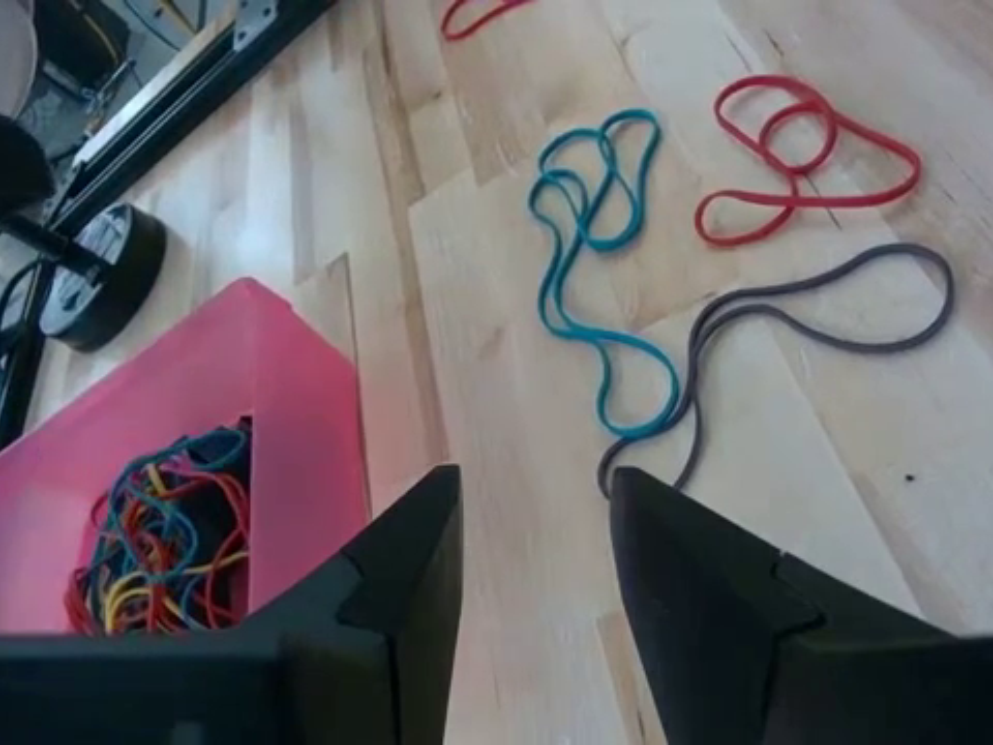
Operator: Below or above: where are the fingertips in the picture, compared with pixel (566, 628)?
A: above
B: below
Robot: A: above
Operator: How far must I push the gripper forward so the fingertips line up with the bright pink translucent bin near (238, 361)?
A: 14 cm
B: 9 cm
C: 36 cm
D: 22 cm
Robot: D: 22 cm
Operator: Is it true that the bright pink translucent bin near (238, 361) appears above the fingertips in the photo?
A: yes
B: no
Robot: A: yes
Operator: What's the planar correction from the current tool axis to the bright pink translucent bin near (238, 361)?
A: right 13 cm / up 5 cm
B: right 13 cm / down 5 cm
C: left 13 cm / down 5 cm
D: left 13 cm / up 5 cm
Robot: C: left 13 cm / down 5 cm
